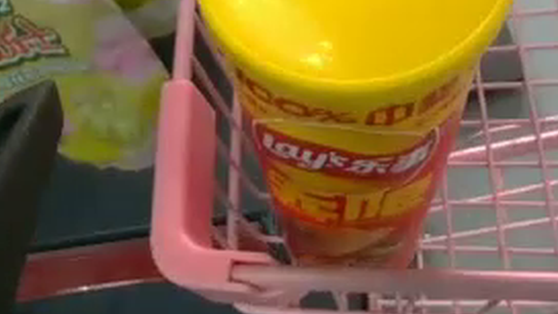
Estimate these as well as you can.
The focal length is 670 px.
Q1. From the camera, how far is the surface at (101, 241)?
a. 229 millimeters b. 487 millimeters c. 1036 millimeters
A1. b

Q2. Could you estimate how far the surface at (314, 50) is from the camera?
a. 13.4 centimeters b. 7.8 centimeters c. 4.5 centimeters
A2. a

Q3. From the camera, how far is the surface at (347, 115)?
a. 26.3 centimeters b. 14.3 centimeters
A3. b

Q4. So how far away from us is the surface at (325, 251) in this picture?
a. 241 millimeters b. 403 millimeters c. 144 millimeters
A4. a

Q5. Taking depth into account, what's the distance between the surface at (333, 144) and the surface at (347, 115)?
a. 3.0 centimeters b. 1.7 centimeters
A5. b

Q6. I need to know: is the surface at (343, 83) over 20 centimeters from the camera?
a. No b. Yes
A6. a

